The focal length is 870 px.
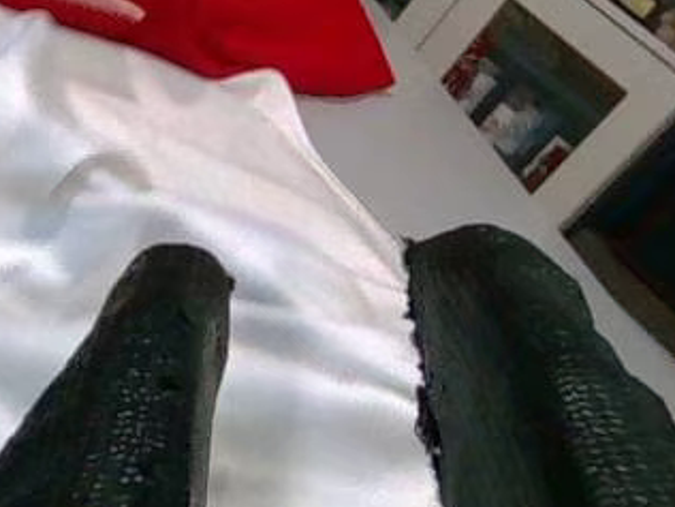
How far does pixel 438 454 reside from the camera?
0.311ft

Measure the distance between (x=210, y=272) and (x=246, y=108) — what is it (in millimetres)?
444

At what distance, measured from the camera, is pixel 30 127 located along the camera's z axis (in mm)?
190

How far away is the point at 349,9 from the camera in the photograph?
806 mm

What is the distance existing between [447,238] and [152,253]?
0.108 feet

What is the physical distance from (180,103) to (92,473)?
0.41m

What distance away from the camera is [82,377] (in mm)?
70

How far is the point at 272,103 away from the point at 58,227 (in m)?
0.38

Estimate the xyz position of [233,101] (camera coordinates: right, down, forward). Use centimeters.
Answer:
(-6.3, -9.2, 51.7)

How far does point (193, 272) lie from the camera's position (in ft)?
0.30

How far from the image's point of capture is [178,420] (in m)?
0.07

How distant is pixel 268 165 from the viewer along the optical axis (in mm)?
476

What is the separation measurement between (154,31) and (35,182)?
0.932 ft

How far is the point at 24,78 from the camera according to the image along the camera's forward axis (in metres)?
0.19

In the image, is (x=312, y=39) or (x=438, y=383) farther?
(x=312, y=39)

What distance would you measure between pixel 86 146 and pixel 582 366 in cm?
15.0

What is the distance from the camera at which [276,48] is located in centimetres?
63.5

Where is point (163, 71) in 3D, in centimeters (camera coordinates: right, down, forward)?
(-9.7, -10.1, 46.9)

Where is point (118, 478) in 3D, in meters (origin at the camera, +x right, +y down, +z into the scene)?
(-0.016, 0.016, 0.063)
